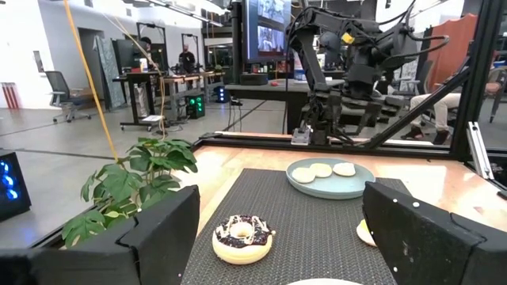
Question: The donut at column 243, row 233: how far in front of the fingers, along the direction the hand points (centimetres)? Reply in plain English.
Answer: Roughly 19.4 centimeters.

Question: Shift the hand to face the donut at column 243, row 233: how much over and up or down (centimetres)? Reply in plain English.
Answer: The move is 2.8 centimeters to the left and 18.0 centimeters down.

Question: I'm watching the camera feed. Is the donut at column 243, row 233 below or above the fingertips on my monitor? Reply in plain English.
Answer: In the image, the donut at column 243, row 233 is below the fingertips.

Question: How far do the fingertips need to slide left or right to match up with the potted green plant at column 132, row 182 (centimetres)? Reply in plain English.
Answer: For the potted green plant at column 132, row 182: 18.3 centimeters to the left.

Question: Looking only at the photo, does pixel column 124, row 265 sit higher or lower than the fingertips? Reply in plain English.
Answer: In the photo, pixel column 124, row 265 appears lower than the fingertips.

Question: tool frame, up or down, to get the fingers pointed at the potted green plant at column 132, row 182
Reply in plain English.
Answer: For pointing at the potted green plant at column 132, row 182, the required vertical shift in the gripper frame is down.

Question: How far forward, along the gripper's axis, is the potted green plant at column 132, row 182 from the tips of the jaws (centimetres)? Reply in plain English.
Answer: 22.2 centimeters from the fingertips.

